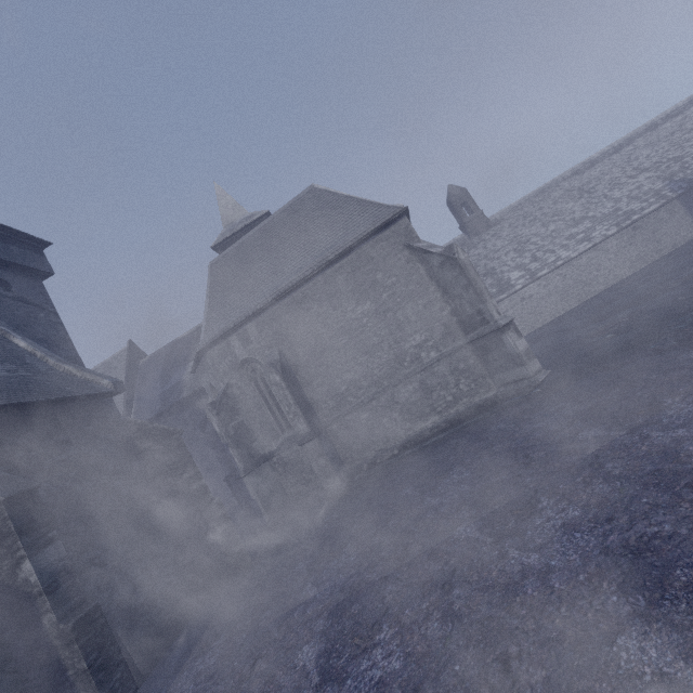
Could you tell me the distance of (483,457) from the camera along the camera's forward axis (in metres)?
8.89

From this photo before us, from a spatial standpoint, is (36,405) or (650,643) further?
(36,405)

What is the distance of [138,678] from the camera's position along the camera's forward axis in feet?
25.1

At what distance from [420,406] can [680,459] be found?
7.87 metres

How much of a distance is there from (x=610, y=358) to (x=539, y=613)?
8953 mm

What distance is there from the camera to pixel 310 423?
1284cm

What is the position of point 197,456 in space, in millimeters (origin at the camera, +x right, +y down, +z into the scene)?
(-8513, 6284, 19812)

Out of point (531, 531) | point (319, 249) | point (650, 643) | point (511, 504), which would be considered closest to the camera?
point (650, 643)

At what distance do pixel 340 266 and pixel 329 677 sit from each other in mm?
11337

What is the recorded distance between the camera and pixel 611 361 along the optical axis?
1022 cm

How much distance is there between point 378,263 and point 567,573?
10.5 metres

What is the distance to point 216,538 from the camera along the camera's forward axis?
10.9m

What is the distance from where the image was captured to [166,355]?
76.3 ft

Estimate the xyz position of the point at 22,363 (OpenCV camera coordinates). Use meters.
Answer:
(-9.70, 0.50, 10.37)

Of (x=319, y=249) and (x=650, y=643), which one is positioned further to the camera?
(x=319, y=249)

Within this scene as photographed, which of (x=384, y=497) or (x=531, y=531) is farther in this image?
(x=384, y=497)

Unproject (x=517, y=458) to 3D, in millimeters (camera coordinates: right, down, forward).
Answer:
(3868, 2542, 7859)

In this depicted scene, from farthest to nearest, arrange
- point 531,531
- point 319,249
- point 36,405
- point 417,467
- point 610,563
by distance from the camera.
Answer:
point 319,249
point 417,467
point 36,405
point 531,531
point 610,563

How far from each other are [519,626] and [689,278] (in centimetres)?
1634

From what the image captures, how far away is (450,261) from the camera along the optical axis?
452 inches

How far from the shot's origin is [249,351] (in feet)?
47.1

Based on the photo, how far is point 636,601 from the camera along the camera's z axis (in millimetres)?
3604

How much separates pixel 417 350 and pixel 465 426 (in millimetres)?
3093
